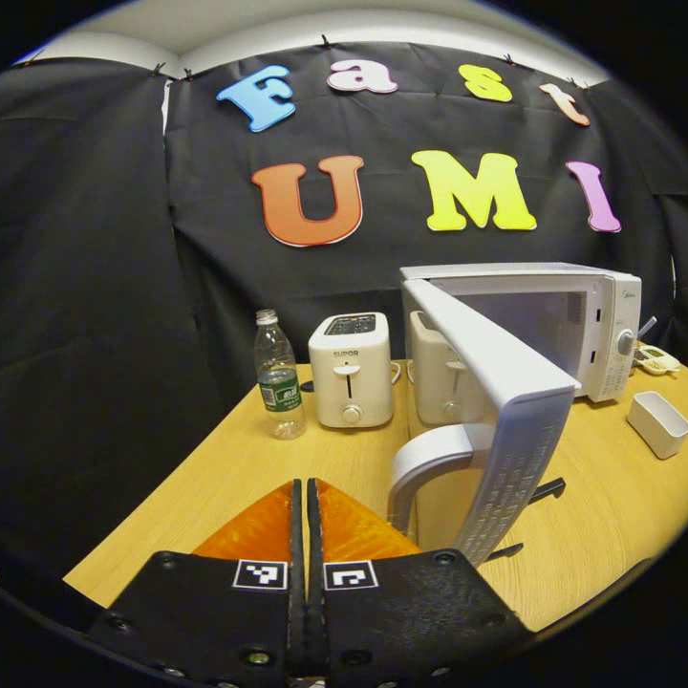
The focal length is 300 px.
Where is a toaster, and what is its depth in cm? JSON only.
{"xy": [347, 345], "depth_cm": 41.3}
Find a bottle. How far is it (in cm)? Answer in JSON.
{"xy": [274, 354], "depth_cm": 41.3}
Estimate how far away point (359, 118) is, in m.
0.629
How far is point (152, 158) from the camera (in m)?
0.615
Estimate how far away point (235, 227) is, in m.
0.753
